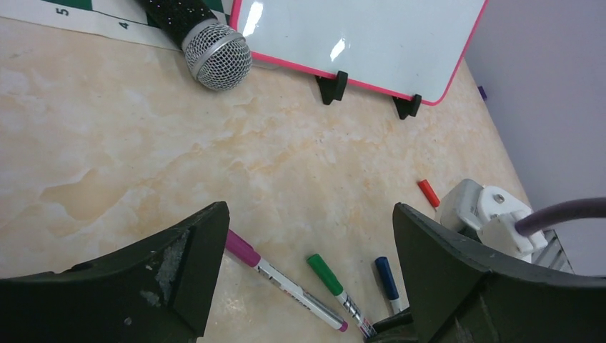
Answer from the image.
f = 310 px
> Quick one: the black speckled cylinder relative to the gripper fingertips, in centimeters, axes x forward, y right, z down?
8.0, -9.8, -13.7
